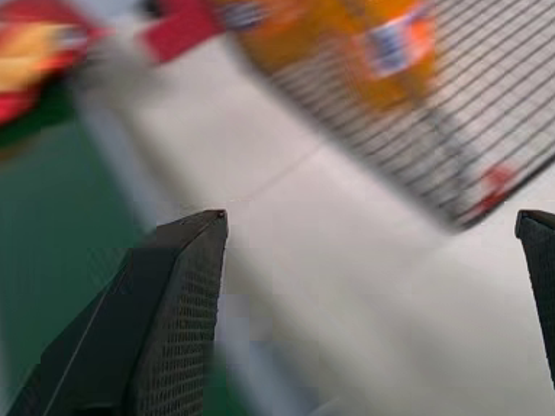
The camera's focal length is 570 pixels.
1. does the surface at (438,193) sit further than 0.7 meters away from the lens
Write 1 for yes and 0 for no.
0
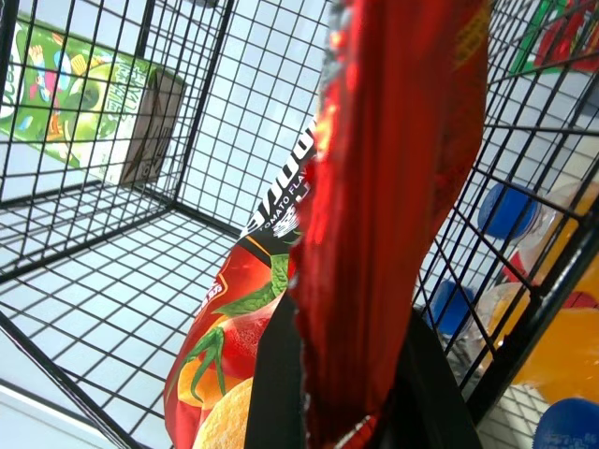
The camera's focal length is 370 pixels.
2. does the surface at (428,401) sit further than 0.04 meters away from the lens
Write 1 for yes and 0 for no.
1
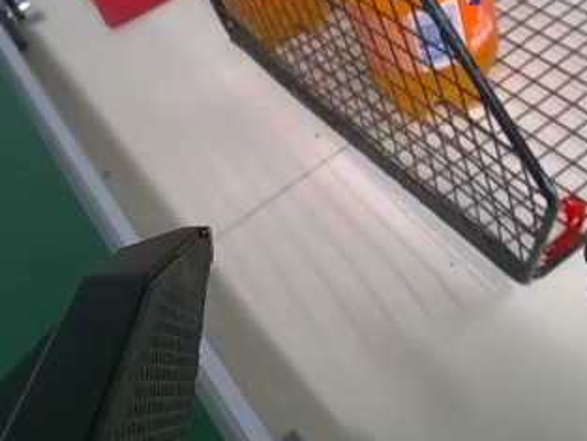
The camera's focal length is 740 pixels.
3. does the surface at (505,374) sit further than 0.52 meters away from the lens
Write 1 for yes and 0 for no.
0
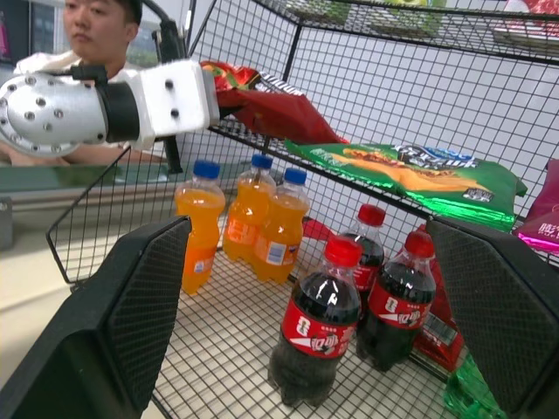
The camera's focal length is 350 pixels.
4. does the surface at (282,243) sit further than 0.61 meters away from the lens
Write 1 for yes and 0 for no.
0
